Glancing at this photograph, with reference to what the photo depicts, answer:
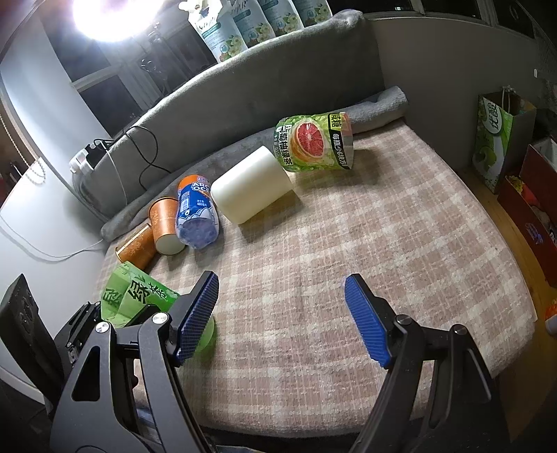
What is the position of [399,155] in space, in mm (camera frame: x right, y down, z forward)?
(168, -90, 258)

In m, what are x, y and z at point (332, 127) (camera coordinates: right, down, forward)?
(0.062, -0.109, 0.232)

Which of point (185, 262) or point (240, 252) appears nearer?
point (240, 252)

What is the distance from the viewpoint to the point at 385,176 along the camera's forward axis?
0.817 feet

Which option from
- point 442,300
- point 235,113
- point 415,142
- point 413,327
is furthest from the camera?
point 235,113

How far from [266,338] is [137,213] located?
462mm

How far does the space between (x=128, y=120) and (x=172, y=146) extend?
0.815 metres

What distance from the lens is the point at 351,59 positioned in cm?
27.4

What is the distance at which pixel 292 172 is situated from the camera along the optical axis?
1.081 ft

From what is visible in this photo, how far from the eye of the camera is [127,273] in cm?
15.4

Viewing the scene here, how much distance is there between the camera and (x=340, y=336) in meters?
0.161

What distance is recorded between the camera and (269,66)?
289mm

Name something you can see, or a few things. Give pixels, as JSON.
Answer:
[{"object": "green bag", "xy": [501, 139]}]

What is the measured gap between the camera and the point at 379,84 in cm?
30.7

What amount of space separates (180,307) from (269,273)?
0.520 ft

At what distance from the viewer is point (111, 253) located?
0.463m

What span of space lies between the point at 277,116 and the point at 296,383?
394mm

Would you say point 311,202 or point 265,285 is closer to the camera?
point 265,285
